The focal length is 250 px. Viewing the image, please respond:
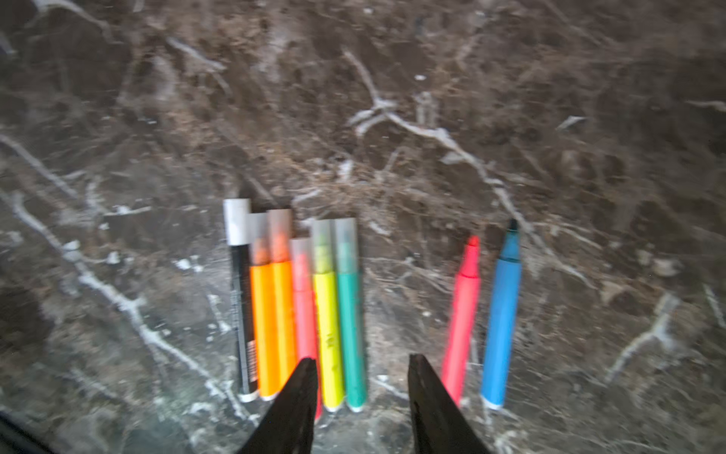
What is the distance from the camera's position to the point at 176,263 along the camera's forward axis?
0.671 ft

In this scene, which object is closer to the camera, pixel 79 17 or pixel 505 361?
pixel 505 361

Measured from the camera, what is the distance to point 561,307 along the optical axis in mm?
177

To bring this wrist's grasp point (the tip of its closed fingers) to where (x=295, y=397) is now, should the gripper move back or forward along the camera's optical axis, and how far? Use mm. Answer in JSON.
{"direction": "back", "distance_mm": 23}

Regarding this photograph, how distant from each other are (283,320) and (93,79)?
22.8cm

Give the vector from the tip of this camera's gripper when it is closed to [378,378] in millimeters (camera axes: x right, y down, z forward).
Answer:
(13, 59, 101)

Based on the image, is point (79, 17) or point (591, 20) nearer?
point (591, 20)

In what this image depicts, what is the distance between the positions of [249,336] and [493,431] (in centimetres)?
19.5

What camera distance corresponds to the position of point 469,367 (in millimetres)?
187

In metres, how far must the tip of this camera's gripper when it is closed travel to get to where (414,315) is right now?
0.10

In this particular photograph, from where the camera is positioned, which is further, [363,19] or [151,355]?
[151,355]

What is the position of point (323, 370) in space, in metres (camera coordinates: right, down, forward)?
(-0.028, 0.100, 0.187)

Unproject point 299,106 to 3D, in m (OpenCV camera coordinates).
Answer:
(-0.045, -0.080, 0.183)

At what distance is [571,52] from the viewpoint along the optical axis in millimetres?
163

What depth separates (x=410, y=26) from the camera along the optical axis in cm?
17.1

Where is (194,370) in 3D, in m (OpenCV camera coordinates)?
(-0.140, 0.113, 0.213)

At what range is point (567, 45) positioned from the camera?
16.2 centimetres

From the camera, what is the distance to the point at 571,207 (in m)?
0.17

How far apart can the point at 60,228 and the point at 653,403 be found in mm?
471

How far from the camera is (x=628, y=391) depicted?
178mm

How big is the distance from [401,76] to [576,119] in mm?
118

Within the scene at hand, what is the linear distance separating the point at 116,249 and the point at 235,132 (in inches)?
5.41

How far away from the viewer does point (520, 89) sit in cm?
16.7

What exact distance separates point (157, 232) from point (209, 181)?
0.06m

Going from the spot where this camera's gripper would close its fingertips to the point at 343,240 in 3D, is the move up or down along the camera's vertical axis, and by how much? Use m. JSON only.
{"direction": "up", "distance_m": 0.041}
